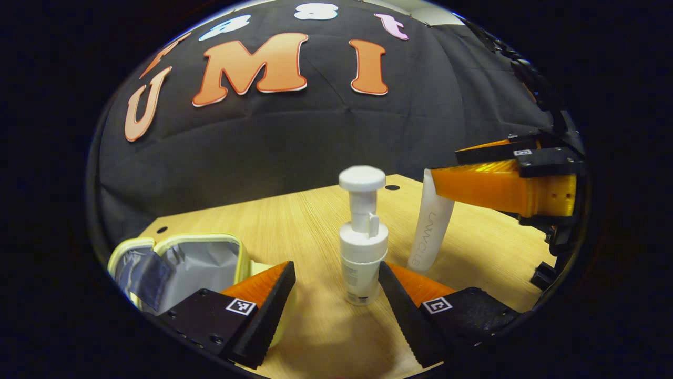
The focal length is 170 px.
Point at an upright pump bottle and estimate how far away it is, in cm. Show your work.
Location: (362, 237)
Opposite edges: (339, 235), (387, 235)
Span in pixels = 387 − 339 = 48 px
True span ≈ 3.9 cm
Depth = focal length × true span / span in pixels = 170 × 3.9 / 48 = 13.8 cm
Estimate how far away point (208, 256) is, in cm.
24.3
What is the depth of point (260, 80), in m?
0.379
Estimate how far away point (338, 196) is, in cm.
57.6
